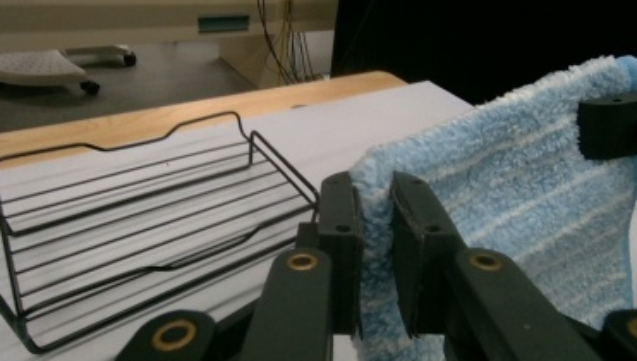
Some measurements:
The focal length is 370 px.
camera to the point at column 191, row 299 distance pls
259 millimetres.
camera to the point at column 84, row 336 distance pls
231 millimetres.
camera to the point at column 581, row 239 distance pls
139 millimetres.
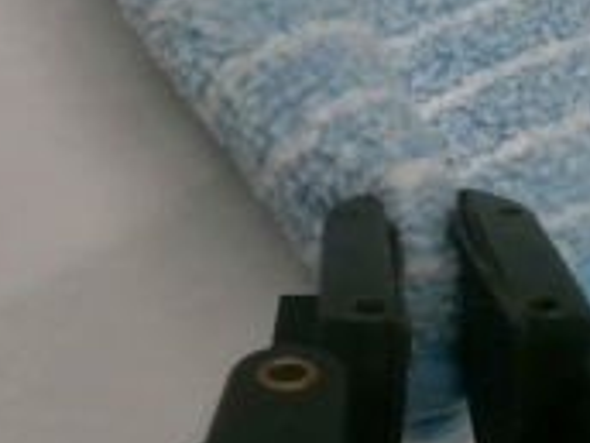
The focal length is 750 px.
camera to the point at column 90, row 403 distance pls
116 millimetres.
camera to the point at column 162, row 77 distance pls
138 millimetres.
camera to the point at column 560, row 403 distance pls
67 millimetres.
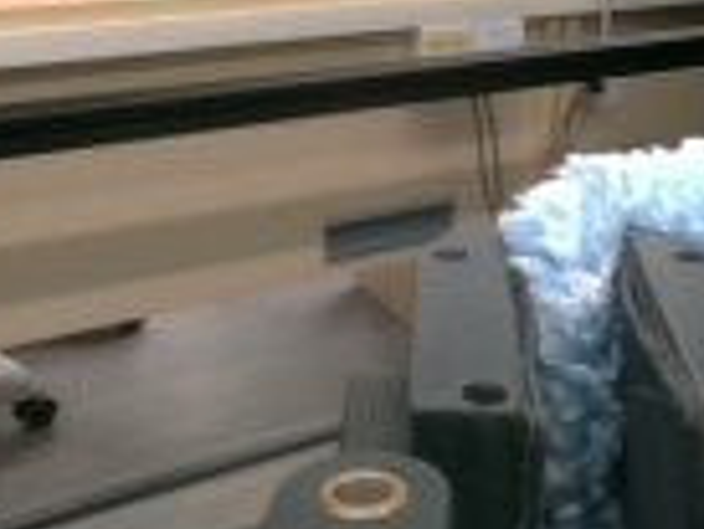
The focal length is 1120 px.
camera to the point at column 562, row 2 distance pls
1570 millimetres.
camera to the point at column 418, row 485 distance pls
73 millimetres.
camera to the point at column 408, row 516 distance pls
70 millimetres.
